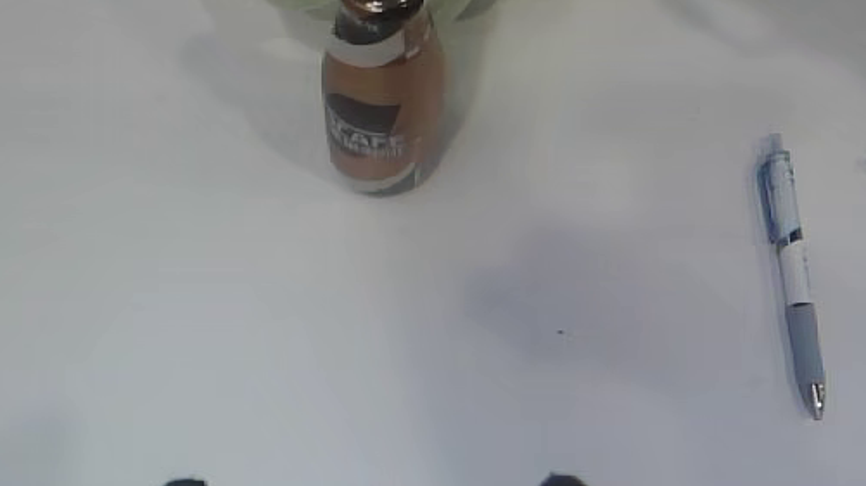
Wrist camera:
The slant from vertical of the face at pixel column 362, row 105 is 9°.
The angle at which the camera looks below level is 67°.
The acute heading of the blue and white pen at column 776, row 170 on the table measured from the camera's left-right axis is 88°.
